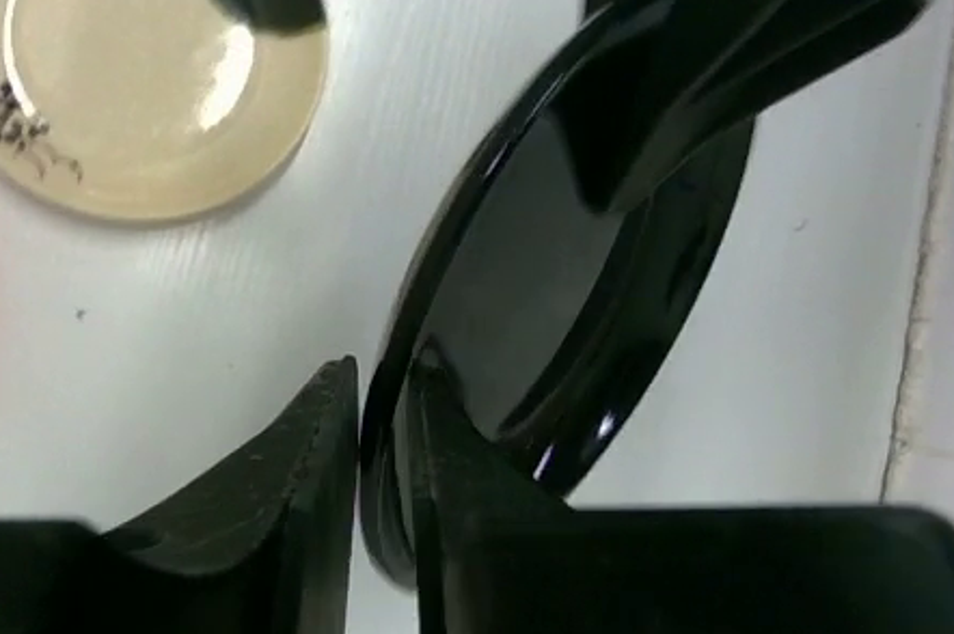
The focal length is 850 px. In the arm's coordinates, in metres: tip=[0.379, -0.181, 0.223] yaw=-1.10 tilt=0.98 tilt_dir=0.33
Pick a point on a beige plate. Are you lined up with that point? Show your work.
Beige plate: at (126, 16)
Going straight down, the gripper lands at: (382, 386)
Gap right in the image ≈ -0.071 m
Gap up in the image ≈ 0.146 m
Image right, in the arm's axes = (cos(yaw), sin(yaw)) = (cos(-1.10), sin(-1.10)) = (0.454, -0.891)
Image up, in the arm's axes = (-sin(yaw), cos(yaw)) = (0.891, 0.454)
Move = gap right * image right + gap up * image up = -0.071 * (0.454, -0.891) + 0.146 * (0.891, 0.454) = (0.098, 0.130) m
Target = tip + move = (0.379, -0.181) + (0.098, 0.130) = (0.477, -0.051) m
Distance to move = sqrt(0.098^2 + 0.130^2) = 0.163 m
Lined up (within 0.02 m)? 0.163 >= 0.02, so no
